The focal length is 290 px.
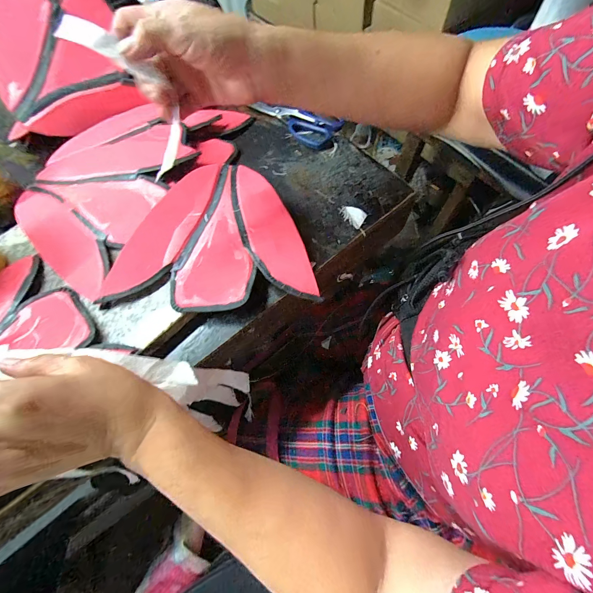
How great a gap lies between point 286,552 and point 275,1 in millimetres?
1532

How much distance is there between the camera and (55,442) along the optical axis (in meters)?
0.195

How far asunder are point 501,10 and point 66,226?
90.6 centimetres

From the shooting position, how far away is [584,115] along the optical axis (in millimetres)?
179

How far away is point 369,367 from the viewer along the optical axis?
1.308ft

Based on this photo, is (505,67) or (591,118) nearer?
(591,118)

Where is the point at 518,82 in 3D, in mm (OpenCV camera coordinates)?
(173, -166, 211)

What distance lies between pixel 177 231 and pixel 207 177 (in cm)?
8.9

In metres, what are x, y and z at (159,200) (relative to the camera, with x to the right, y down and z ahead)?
(-0.170, -0.120, 0.366)

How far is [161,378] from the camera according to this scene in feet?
0.989

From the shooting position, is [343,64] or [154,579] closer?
[343,64]

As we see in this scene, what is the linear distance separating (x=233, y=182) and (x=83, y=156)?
22.2cm

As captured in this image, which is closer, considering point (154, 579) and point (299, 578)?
point (299, 578)

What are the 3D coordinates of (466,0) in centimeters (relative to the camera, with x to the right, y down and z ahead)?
(34.7, -60.4, 55.5)

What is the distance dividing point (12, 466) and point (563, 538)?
310mm

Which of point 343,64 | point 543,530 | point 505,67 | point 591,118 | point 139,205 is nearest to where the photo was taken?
point 543,530

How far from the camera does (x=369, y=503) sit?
1.221 ft

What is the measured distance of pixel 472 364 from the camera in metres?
0.229

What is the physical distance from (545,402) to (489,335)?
2.62 inches

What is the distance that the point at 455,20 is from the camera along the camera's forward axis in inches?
22.98

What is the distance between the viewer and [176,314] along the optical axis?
0.322 m

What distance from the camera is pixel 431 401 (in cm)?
26.3

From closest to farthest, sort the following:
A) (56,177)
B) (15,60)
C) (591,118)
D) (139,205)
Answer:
1. (591,118)
2. (139,205)
3. (56,177)
4. (15,60)
